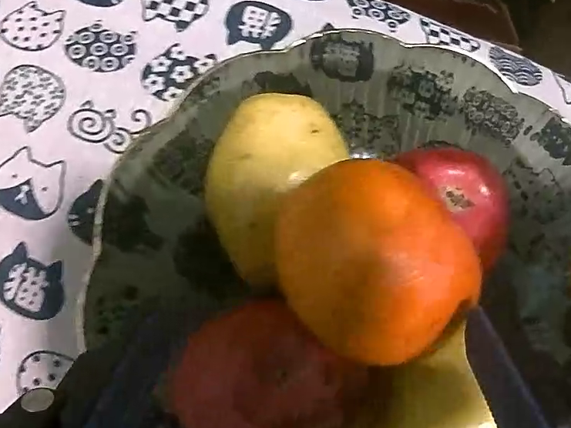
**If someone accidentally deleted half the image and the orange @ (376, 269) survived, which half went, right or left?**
left

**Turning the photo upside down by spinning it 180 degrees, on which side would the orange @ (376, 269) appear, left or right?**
left

